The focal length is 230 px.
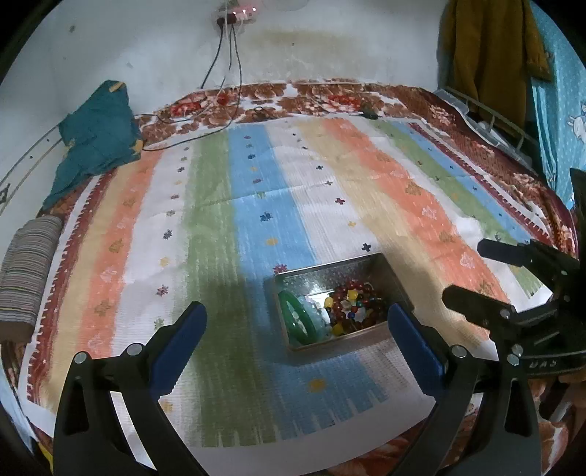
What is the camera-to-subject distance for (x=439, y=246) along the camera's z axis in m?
0.354

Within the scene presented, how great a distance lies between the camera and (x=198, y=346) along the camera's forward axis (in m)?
0.237

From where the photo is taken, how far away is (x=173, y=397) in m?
0.189

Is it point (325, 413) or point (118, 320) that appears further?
point (118, 320)

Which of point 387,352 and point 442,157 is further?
point 442,157

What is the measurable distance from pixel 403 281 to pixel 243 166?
425mm

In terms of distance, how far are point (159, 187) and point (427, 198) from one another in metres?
0.630

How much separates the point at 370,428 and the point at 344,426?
2.8 centimetres

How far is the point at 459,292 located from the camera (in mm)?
111

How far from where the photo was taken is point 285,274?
0.249m

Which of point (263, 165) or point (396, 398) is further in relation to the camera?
point (263, 165)

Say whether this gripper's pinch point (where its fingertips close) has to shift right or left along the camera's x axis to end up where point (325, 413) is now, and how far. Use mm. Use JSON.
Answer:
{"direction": "right", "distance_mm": 29}

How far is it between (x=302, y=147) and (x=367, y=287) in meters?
0.427

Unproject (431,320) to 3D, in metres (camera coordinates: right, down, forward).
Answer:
(0.187, 0.109, 0.257)

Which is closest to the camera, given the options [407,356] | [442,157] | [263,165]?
[407,356]

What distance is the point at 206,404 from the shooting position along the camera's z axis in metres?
0.190

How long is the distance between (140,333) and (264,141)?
1.832 ft

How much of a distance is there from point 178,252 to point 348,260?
269 millimetres

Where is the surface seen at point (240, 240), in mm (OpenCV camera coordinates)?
(-92, -1, 359)

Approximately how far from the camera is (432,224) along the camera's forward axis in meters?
0.392

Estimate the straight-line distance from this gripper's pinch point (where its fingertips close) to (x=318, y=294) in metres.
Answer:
0.170

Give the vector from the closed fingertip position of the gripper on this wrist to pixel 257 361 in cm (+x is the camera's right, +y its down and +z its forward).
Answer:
(-4.5, 10.3, 10.1)

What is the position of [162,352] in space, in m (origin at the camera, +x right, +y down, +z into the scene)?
(-0.051, 0.043, 0.067)

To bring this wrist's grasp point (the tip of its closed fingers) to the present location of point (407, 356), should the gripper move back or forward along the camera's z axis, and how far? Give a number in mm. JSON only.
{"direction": "back", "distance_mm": 48}

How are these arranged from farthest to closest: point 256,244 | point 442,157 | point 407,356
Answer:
point 442,157 > point 256,244 > point 407,356

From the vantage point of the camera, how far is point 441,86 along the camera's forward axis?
2.987 ft

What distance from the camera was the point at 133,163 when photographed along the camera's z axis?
1.803 ft
